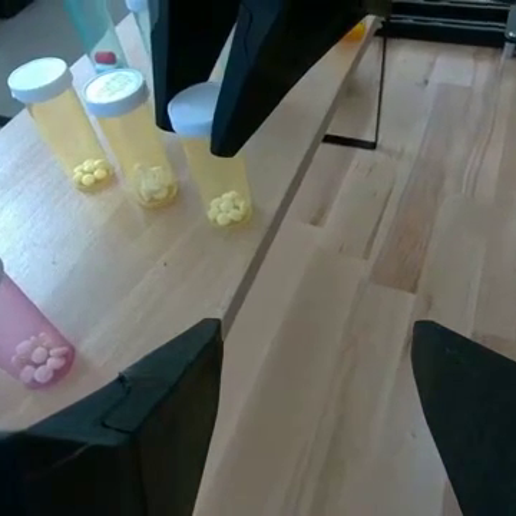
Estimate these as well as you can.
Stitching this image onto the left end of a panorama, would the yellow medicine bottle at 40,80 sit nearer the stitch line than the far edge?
No.
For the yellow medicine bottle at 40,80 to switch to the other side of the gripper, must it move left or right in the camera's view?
Right.
